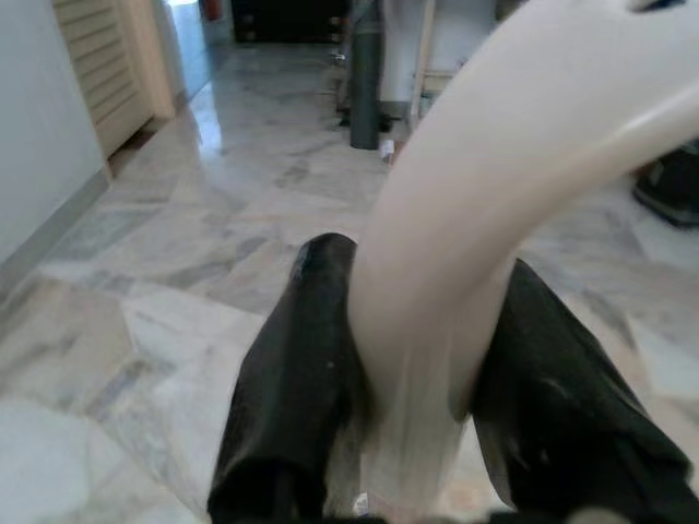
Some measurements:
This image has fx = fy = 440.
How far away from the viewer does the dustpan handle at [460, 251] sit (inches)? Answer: 2.8
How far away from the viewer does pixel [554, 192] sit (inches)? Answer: 2.6
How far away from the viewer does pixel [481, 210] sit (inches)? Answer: 2.7
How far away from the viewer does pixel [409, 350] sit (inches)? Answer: 2.4
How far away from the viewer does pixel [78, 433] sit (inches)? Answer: 33.7
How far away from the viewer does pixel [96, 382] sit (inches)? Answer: 37.2
